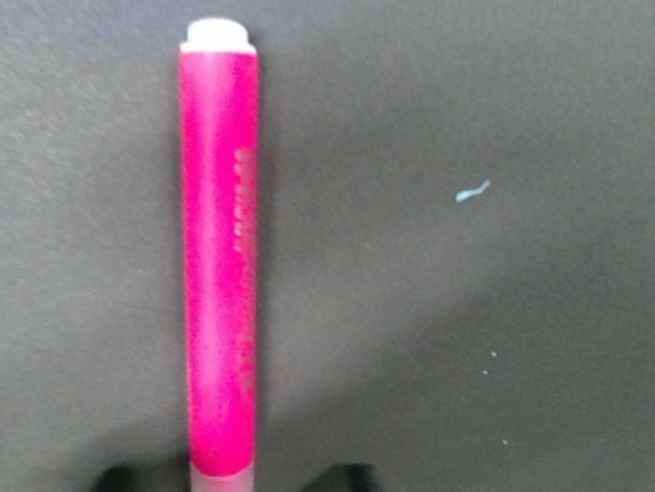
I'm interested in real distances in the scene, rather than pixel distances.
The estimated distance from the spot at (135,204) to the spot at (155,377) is 1.7 inches.
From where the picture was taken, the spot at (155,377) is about 5.7 inches away.
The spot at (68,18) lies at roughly 5.0 inches from the camera.
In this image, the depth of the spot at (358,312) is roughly 5.9 inches.
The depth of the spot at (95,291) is 5.5 inches.
